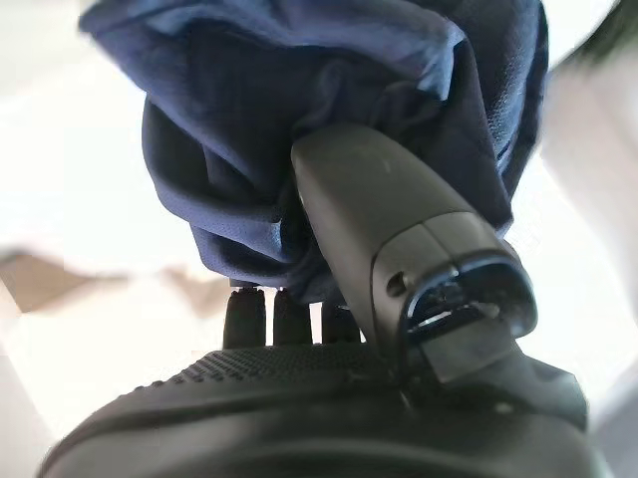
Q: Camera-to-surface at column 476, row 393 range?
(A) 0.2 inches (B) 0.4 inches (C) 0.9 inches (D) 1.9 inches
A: (D) 1.9 inches
